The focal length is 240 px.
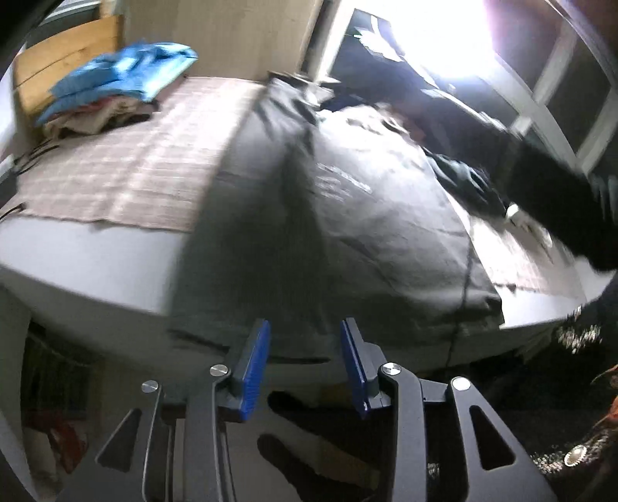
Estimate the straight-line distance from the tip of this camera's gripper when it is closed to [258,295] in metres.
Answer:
0.068

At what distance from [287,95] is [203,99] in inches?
6.84

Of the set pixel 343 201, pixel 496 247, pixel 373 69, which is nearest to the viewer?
pixel 373 69

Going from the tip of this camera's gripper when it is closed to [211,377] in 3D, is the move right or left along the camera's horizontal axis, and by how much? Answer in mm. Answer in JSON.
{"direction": "left", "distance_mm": 33}

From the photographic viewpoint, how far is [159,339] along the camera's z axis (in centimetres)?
14.5

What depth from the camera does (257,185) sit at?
251 millimetres

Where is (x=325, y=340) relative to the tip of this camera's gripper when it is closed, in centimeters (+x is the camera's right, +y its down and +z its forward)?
(1.5, 2.8, 4.9)

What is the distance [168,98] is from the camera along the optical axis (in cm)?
35.1

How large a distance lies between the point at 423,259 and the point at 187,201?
272mm

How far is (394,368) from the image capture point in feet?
0.250

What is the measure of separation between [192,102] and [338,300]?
451 mm

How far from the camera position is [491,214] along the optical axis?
0.404 metres

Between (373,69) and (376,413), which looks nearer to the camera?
(376,413)

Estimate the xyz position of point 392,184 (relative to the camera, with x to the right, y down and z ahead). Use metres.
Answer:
(0.129, -0.115, 0.327)

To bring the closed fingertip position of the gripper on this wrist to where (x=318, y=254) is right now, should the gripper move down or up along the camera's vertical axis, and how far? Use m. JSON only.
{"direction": "up", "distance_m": 0.041}

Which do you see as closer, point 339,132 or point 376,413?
point 376,413

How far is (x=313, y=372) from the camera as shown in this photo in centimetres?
16.5

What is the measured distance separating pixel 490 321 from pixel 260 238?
1.010ft

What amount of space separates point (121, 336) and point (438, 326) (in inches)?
11.48

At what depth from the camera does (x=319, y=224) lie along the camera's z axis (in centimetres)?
24.2

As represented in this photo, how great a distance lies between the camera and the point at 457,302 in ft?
0.778

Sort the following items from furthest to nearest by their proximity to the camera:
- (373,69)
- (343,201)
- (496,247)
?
(496,247), (343,201), (373,69)

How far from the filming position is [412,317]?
0.696 ft

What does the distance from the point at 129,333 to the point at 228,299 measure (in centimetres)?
8.7

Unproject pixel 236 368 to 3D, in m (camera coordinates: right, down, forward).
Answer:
(-0.026, 0.039, 0.078)

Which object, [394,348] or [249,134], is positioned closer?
[394,348]

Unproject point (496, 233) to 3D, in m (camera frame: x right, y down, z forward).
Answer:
(0.410, -0.060, 0.388)
